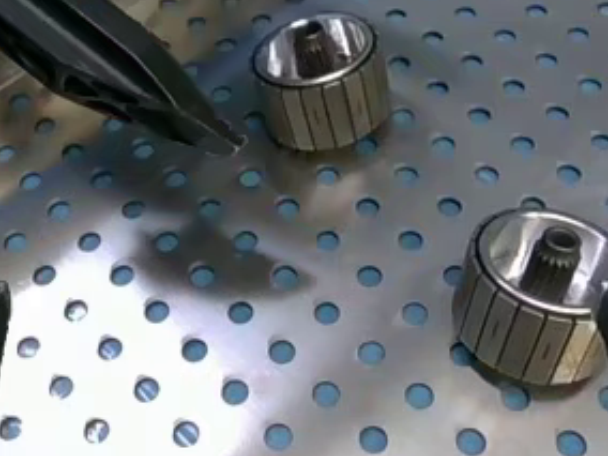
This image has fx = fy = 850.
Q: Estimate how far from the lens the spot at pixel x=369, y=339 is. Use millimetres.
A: About 213 mm.
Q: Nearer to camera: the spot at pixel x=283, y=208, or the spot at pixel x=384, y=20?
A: The spot at pixel x=283, y=208.
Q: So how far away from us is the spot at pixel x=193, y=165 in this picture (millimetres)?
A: About 246 mm.
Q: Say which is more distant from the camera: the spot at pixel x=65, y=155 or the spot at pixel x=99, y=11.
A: The spot at pixel x=65, y=155.
